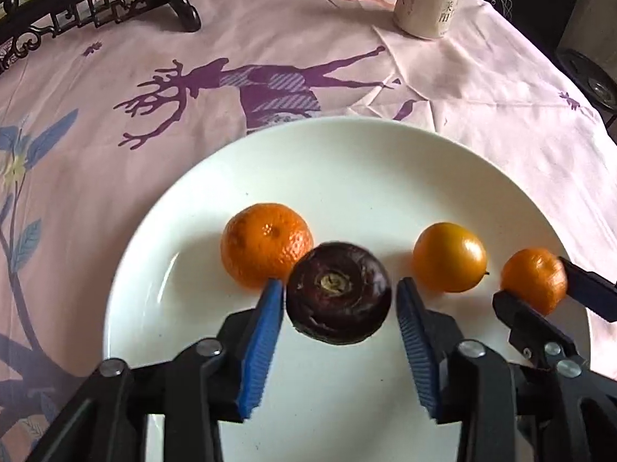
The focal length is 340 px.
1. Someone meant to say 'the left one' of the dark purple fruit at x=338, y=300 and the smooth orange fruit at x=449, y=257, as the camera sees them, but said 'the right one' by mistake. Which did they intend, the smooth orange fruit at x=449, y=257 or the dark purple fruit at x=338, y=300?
the dark purple fruit
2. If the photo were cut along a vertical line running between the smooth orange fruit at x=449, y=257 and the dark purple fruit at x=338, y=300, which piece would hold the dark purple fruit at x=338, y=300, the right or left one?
left
